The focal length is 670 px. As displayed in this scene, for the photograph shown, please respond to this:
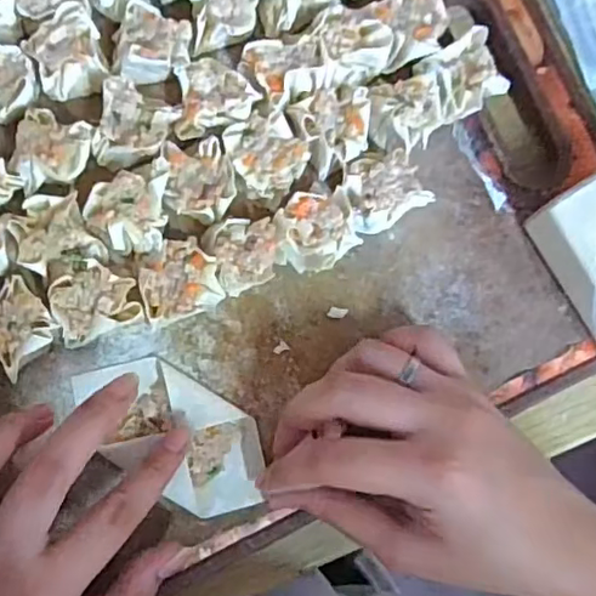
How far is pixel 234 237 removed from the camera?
0.987ft

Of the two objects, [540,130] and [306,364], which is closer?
[306,364]

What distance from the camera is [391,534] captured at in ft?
0.915

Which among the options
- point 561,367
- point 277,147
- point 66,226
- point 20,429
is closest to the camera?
point 20,429

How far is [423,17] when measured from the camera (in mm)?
341

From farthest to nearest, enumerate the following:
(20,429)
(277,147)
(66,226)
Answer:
(277,147), (66,226), (20,429)

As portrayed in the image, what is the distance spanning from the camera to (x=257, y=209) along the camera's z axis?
1.067 ft

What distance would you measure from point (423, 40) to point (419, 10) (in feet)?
0.050

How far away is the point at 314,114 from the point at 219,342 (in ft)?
0.376

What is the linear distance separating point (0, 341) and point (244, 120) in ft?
0.477

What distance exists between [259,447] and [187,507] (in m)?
0.043

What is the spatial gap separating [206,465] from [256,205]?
4.88 inches

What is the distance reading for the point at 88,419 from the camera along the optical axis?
243 mm

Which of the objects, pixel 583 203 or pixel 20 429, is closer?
pixel 20 429

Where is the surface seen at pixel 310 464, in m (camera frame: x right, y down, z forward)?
(0.004, 0.066, 0.267)

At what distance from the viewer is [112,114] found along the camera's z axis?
295 mm

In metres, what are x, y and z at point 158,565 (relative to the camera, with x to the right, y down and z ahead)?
(-0.058, 0.109, 0.264)

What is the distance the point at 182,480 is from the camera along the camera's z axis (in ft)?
0.943

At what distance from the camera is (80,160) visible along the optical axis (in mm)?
288

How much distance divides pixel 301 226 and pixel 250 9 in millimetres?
104

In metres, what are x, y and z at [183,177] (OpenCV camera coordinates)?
(-0.052, -0.053, 0.299)

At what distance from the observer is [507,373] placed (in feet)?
1.132

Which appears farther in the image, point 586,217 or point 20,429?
point 586,217
